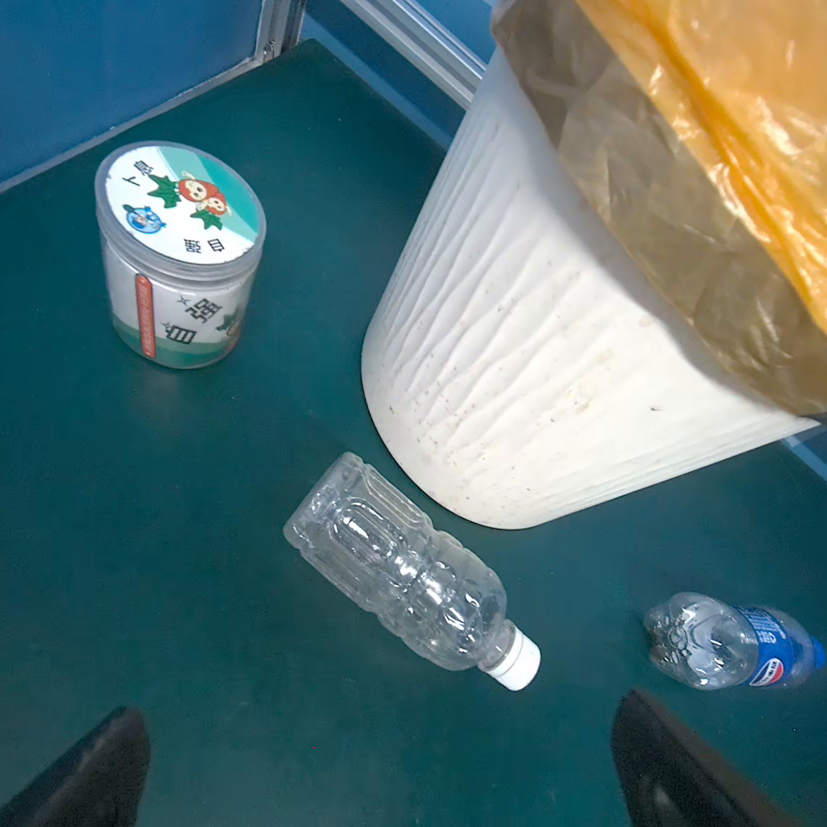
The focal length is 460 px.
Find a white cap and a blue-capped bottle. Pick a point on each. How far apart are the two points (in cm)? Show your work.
White cap: at (517, 667), depth ~ 26.0 cm
Blue-capped bottle: at (719, 644), depth ~ 31.8 cm
Difference across the image ~ 15.9 cm
Depth difference = 31.8 - 26.0 = 5.8 cm
Straight-line distance = sqrt(difference across the image**2 + depth difference**2) = sqrt(15.9**2 + 5.8**2) = 16.9 cm
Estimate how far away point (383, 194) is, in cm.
43.8
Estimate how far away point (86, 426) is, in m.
0.258
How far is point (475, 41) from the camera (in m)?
0.426
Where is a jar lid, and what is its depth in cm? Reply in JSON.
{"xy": [177, 205], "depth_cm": 23.3}
